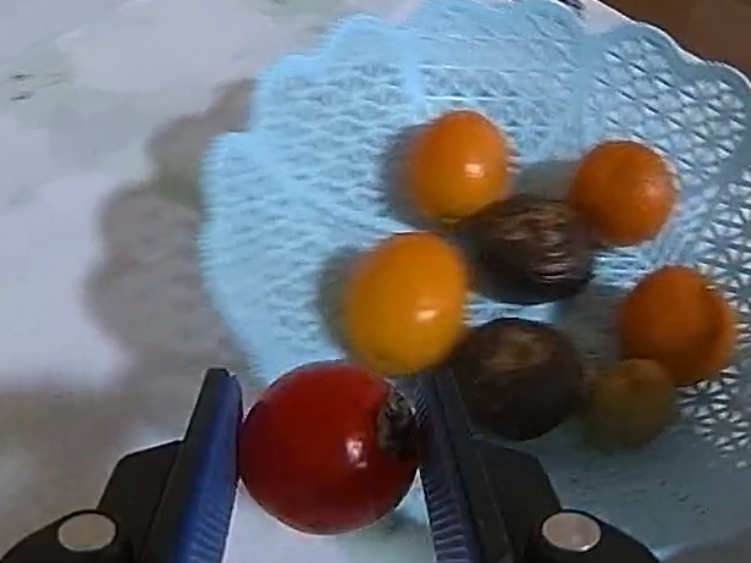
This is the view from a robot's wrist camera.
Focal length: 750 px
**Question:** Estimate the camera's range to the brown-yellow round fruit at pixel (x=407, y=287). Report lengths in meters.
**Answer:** 0.212 meters.

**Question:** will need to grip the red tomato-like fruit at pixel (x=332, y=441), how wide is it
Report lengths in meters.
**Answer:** 0.028 meters.

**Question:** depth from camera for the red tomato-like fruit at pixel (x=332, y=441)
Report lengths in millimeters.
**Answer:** 113 millimeters.

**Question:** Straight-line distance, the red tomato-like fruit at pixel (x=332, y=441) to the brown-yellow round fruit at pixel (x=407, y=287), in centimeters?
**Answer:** 10.2 centimeters.

